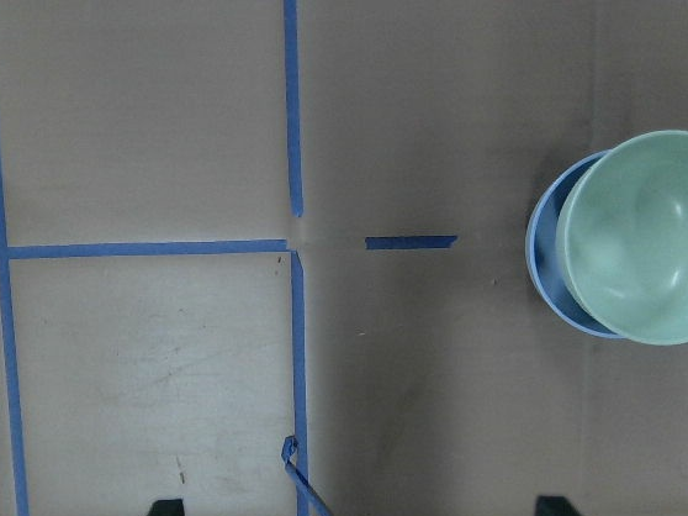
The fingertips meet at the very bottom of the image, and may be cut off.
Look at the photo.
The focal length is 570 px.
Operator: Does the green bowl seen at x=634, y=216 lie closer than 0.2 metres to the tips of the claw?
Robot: No.
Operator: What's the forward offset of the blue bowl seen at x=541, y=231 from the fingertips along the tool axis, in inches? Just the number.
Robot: 10.2
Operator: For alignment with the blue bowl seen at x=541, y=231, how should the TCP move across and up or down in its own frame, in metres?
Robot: right 0.148, then up 0.079
